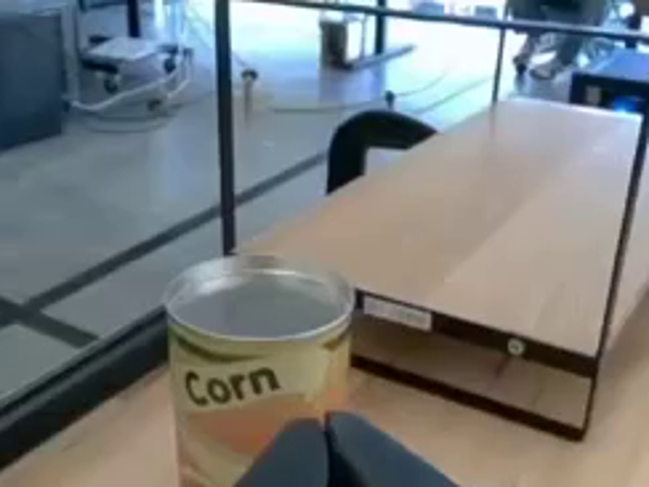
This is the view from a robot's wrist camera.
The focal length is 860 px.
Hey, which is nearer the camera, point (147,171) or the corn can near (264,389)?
the corn can near (264,389)

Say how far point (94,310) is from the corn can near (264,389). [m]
1.91 metres

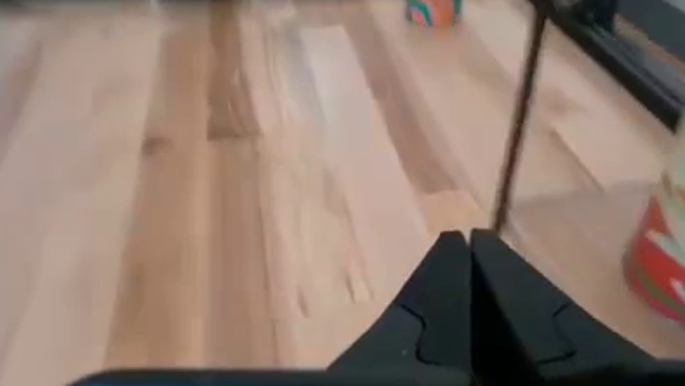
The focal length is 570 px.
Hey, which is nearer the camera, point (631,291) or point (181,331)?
point (631,291)

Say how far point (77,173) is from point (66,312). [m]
0.12 metres

